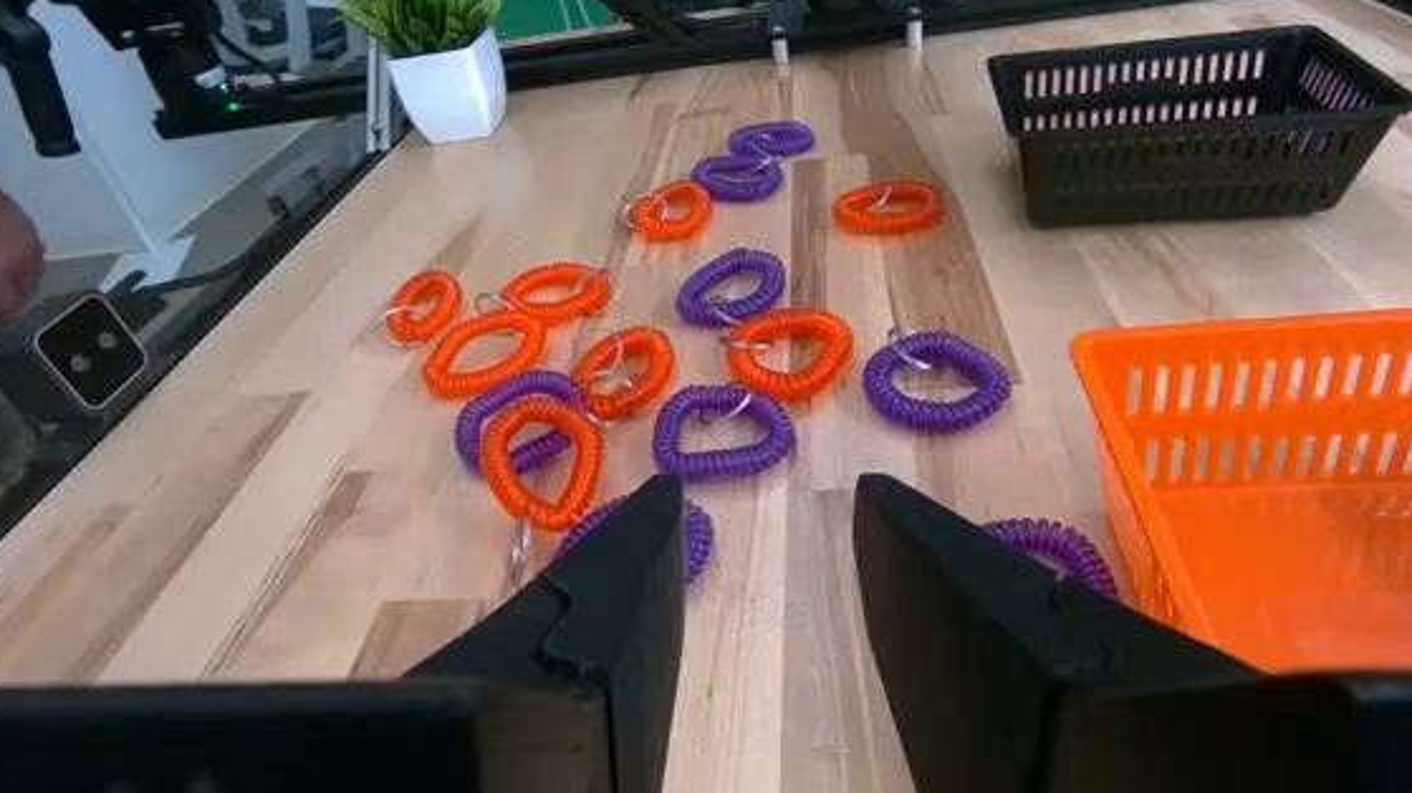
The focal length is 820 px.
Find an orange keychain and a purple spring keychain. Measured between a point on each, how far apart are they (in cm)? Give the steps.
Orange keychain: pixel (781, 324), depth ≈ 35.0 cm
Purple spring keychain: pixel (923, 349), depth ≈ 32.4 cm
Difference across the image ≈ 5.5 cm
Depth difference = 35.0 - 32.4 = 2.6 cm
Straight-line distance = sqrt(difference across the image^2 + depth difference^2) = sqrt(5.5^2 + 2.6^2) = 6.1 cm
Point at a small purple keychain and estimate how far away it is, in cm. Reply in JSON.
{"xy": [703, 544], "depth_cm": 26.2}
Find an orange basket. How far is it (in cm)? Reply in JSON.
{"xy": [1299, 430], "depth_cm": 23.7}
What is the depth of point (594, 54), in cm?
71.1
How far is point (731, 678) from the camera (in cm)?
23.0
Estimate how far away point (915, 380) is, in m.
0.319
